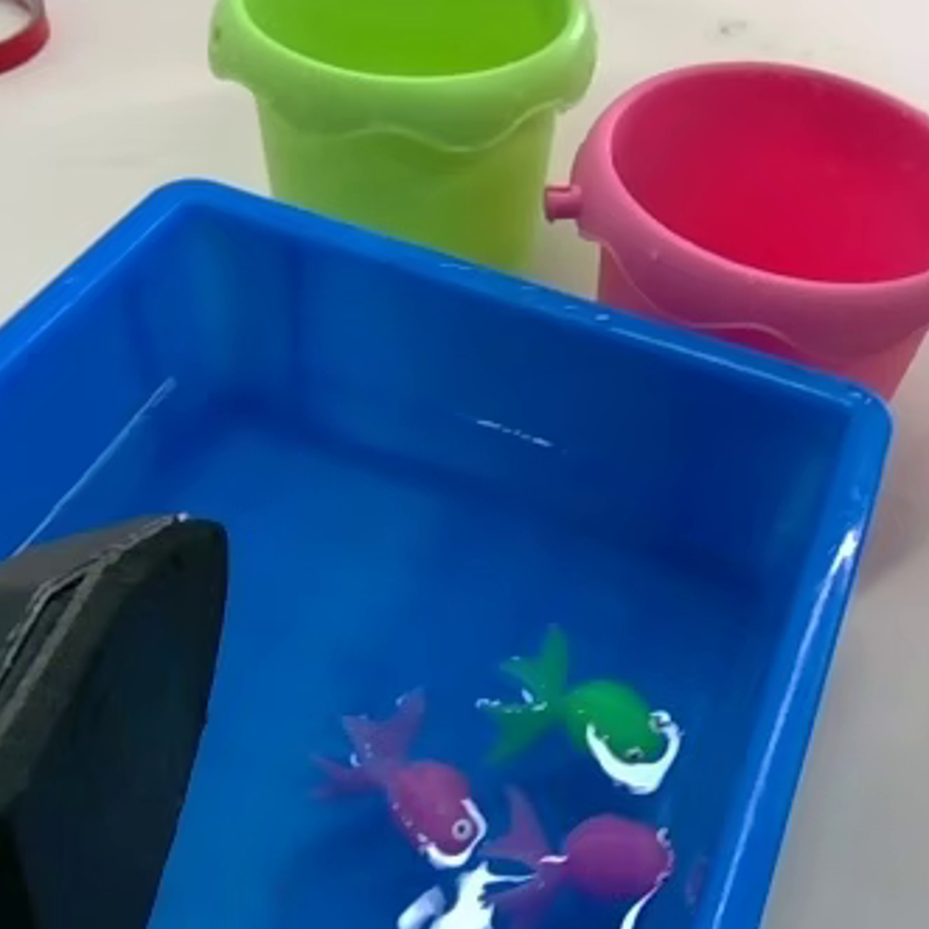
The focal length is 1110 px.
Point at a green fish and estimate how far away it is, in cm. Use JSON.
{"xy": [607, 711], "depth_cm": 25.3}
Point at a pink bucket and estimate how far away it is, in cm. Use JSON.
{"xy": [781, 209], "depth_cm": 33.7}
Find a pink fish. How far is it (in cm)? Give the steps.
Location: (433, 809)
Endpoints: (361, 719), (437, 866)
Span in pixels = √((437 − 361)² + (866 − 719)²) = 165 px
Actual span ≈ 3.6 cm
Depth = focal length × actual span ÷ span in pixels = 1110 × 3.6 ÷ 165 = 24.2 cm
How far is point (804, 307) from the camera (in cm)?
26.4
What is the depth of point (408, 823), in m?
0.233
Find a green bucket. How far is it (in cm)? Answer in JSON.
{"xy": [413, 54], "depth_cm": 36.6}
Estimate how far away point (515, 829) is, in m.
0.233
